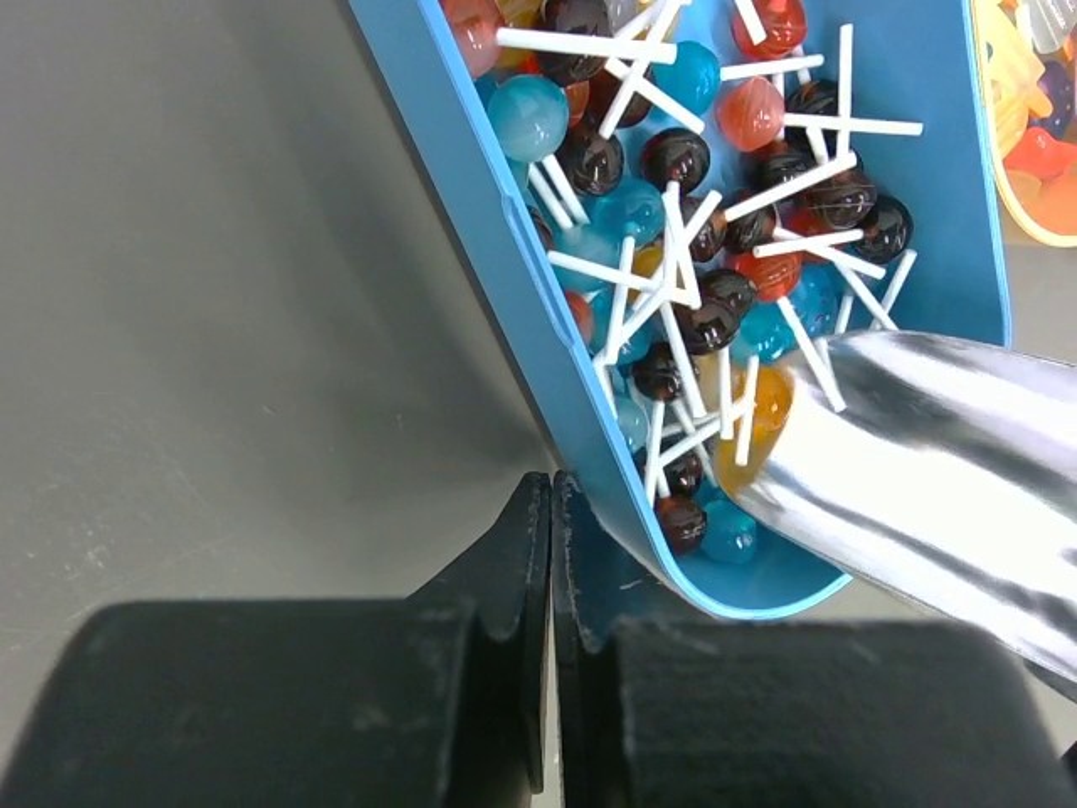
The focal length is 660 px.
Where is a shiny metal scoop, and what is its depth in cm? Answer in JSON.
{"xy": [936, 489], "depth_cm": 12.8}
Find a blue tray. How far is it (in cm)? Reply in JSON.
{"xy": [914, 74], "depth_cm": 13.6}
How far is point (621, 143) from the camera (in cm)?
12.9
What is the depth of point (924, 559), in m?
0.127
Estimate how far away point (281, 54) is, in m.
0.118
